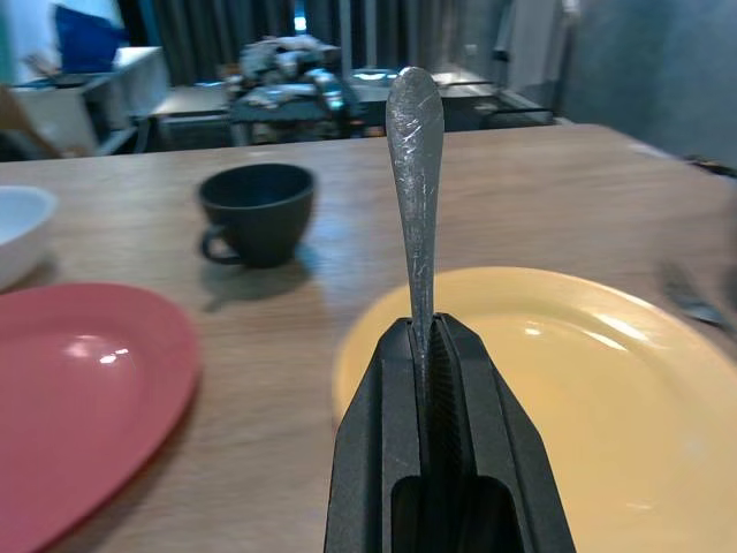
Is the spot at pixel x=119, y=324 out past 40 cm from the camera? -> Nope
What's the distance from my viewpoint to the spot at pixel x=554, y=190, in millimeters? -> 495 mm
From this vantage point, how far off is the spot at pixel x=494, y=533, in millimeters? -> 64 mm
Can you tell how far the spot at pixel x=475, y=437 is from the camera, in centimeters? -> 6.8 cm
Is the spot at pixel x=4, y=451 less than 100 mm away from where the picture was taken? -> Nope
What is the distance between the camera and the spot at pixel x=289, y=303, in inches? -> 13.0 in
